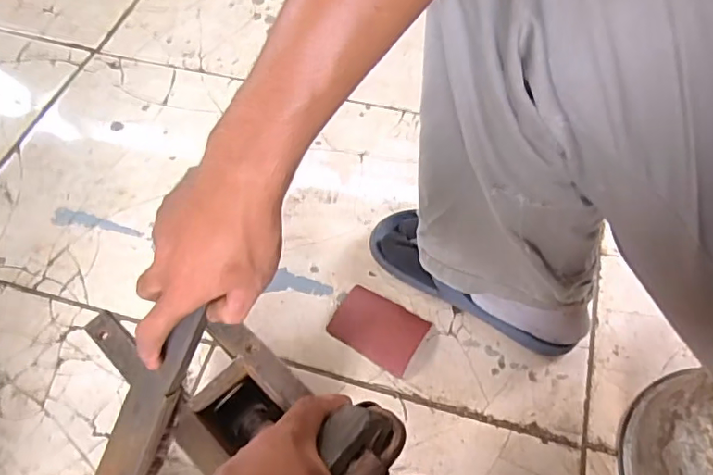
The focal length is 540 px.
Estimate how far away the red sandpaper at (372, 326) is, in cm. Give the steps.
Opposite edges: (338, 304), (418, 354)
Real size ≈ 10.9 cm
Size in the image = √((418 - 338)² + (354 - 304)²) = 94 px
Depth = focal length · real size / size in the image = 540 · 10.9 / 94 = 62.6 cm
